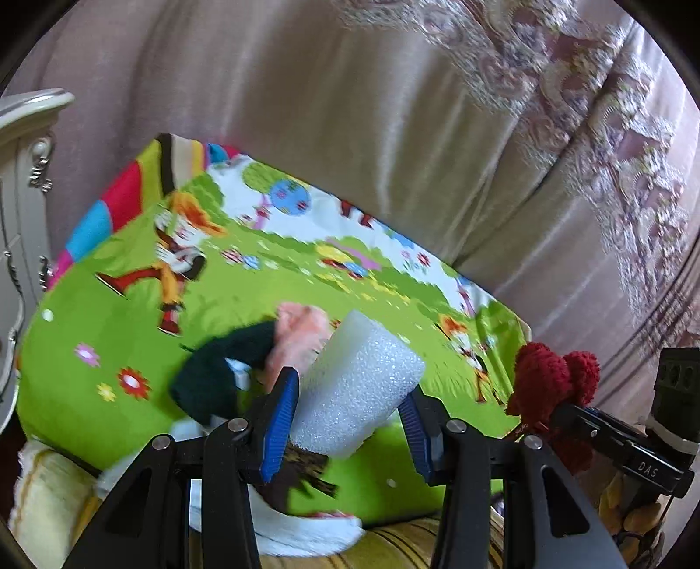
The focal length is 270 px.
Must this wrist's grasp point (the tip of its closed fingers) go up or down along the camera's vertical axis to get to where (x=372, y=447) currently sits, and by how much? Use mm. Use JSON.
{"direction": "down", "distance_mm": 127}

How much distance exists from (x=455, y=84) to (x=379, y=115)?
182mm

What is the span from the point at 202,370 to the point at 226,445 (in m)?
0.139

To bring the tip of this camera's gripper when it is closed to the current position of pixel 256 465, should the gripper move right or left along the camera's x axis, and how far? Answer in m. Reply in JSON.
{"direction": "left", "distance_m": 0.023}

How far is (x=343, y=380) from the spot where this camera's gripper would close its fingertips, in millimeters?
39

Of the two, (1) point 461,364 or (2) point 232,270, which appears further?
(1) point 461,364

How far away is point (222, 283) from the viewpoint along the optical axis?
1.093 feet

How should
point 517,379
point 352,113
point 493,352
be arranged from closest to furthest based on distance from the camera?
point 517,379, point 352,113, point 493,352

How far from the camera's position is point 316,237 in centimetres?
58.1

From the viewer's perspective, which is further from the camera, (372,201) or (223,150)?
(372,201)

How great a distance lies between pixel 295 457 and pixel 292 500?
0.045 m

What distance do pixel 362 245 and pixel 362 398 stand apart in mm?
590

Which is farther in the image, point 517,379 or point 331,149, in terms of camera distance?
point 331,149

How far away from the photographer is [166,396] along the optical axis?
0.635 ft

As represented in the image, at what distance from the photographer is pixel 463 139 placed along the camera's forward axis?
18.46 inches

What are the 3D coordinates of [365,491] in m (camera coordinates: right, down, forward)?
(0.022, 0.191, 0.224)

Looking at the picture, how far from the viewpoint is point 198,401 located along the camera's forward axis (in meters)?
0.172

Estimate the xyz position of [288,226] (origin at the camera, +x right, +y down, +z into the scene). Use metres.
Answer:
(-0.118, -0.160, 0.550)

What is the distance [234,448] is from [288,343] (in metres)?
0.180

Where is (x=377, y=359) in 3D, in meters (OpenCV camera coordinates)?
(0.011, 0.020, 0.093)

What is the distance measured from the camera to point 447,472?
2.40 inches

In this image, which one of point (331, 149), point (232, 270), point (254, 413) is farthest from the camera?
point (331, 149)

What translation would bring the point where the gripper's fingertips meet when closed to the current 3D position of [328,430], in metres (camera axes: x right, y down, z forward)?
(-0.006, 0.014, -0.037)

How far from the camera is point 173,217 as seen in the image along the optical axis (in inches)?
12.75

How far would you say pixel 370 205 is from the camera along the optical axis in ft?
2.098

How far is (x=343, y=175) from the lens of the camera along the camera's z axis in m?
0.573

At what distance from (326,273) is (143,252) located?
31.3cm
